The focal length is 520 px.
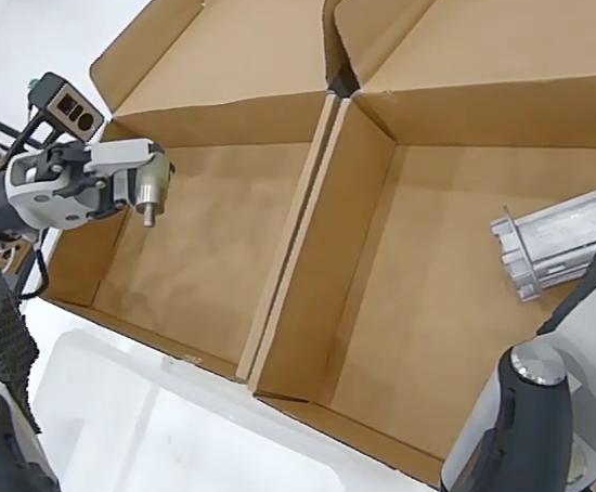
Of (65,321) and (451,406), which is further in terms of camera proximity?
(65,321)

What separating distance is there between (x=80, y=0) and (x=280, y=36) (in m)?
2.997

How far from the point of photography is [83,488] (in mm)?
493

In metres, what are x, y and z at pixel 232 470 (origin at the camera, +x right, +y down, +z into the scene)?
(-0.053, 0.169, 0.401)

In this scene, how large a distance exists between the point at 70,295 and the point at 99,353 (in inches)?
2.84

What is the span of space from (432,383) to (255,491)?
15.8 cm

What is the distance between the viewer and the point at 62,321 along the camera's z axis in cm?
61.7

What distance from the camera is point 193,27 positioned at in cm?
60.8

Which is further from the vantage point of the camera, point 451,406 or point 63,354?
point 63,354

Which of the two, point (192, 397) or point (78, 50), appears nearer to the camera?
point (192, 397)

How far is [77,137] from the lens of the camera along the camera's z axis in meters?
0.479

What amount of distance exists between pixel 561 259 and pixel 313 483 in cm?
22.0

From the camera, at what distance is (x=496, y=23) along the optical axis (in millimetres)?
325

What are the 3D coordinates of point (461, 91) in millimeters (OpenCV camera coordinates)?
(95, -93, 306)

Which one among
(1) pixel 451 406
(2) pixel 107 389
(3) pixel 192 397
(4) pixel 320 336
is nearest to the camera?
(1) pixel 451 406

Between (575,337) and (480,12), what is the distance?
0.333m

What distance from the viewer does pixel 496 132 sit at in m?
0.328

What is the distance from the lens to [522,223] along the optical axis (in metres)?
0.272

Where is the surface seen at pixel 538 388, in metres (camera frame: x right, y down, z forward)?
(0.035, 0.021, 0.076)

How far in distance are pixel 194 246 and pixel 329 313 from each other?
0.196 meters

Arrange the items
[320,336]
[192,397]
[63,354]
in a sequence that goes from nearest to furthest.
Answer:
[320,336] < [192,397] < [63,354]

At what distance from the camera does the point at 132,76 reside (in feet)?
1.922

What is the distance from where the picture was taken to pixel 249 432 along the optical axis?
0.402 meters
